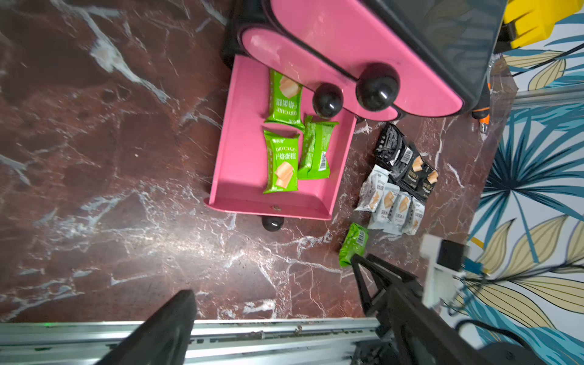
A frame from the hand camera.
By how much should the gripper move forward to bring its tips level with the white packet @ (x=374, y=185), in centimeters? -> About 25.2 centimeters.
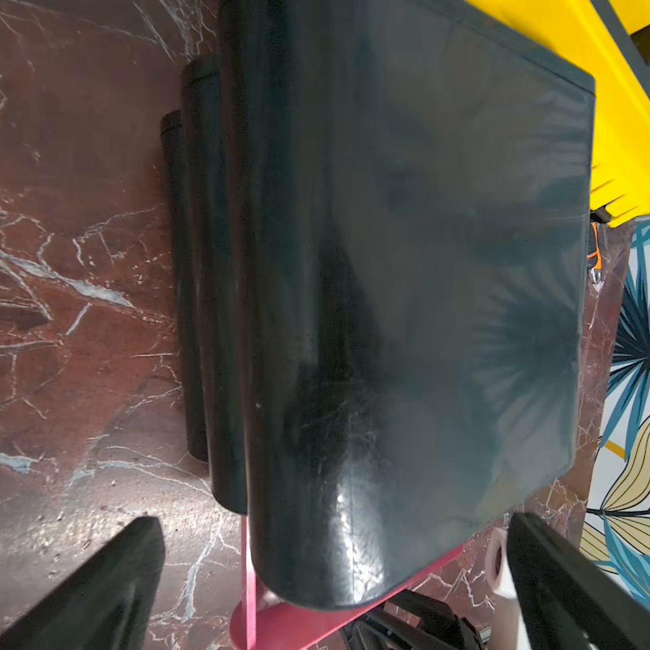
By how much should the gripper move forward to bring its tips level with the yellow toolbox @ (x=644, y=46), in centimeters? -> About 22.7 centimeters.
